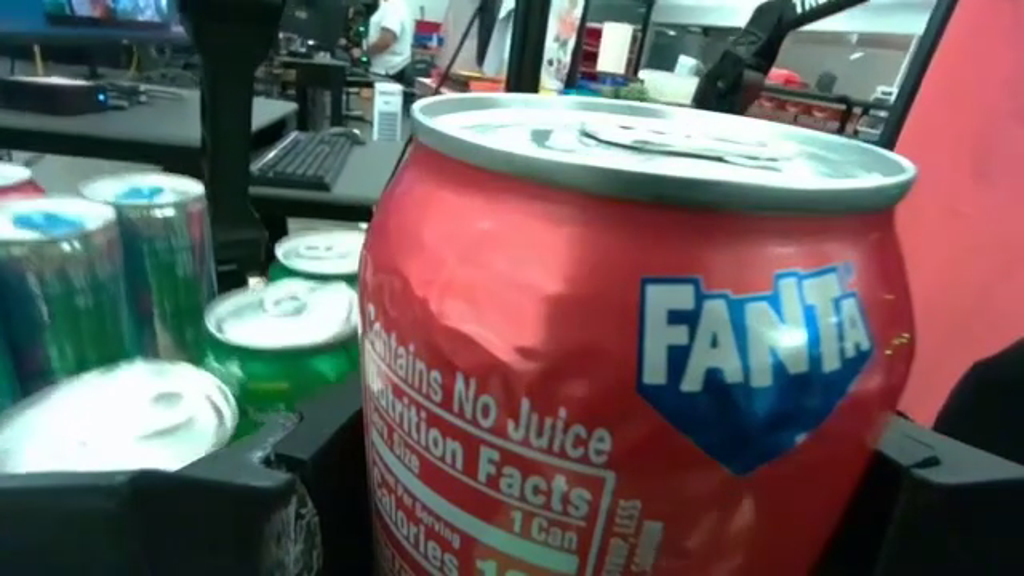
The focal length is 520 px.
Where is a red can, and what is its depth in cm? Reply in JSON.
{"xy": [637, 330], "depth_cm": 4.6}
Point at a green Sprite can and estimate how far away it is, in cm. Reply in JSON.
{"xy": [72, 330], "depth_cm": 21.3}
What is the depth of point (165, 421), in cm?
13.5
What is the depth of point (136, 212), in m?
0.24
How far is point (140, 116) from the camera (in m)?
1.06
